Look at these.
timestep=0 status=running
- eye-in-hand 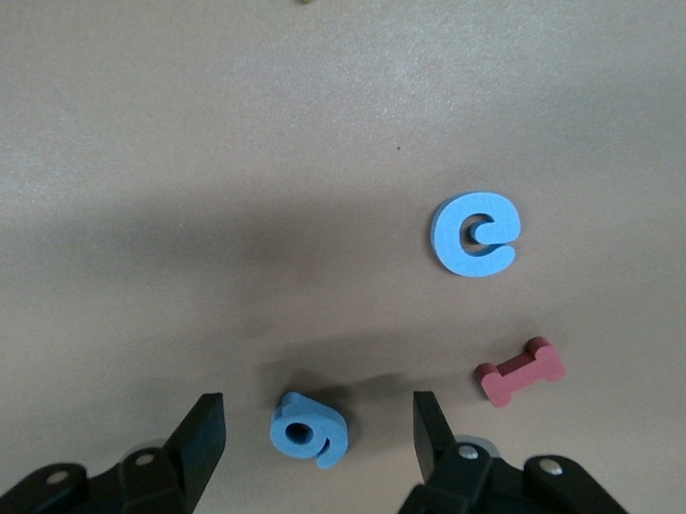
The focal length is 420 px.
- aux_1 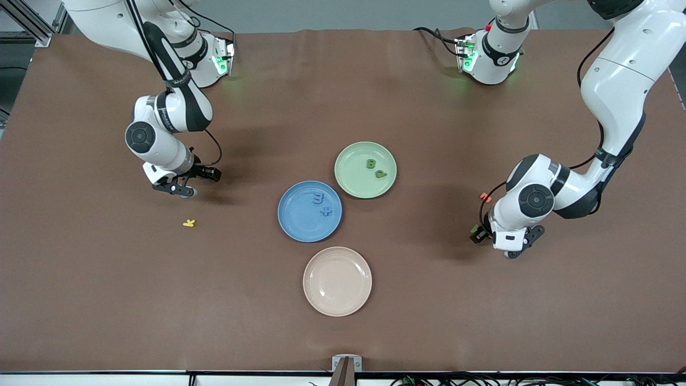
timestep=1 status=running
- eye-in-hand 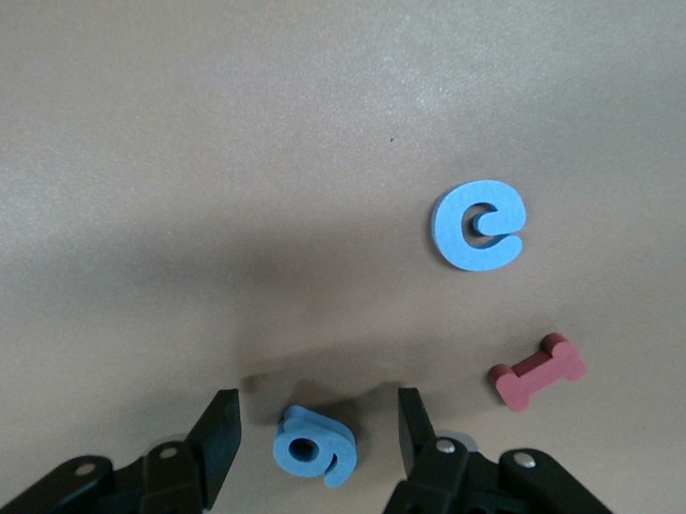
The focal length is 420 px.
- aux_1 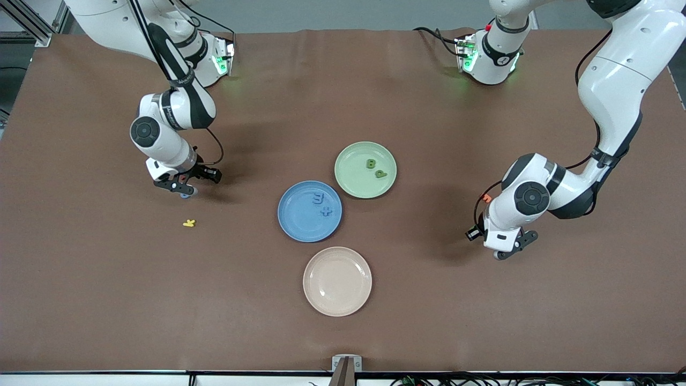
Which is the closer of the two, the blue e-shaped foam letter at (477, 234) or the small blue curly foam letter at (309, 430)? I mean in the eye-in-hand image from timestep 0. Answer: The blue e-shaped foam letter is closer.
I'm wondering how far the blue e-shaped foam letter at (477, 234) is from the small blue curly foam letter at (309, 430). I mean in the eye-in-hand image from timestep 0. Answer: 10.7 cm or so.
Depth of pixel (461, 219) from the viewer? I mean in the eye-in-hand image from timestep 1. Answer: Depth: 14.1 cm.
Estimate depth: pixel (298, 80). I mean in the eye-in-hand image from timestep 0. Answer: Estimated at 14.2 cm.
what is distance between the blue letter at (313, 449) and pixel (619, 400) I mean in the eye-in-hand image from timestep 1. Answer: Straight line: 12.3 cm.
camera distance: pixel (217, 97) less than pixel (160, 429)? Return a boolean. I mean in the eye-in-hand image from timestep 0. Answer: true
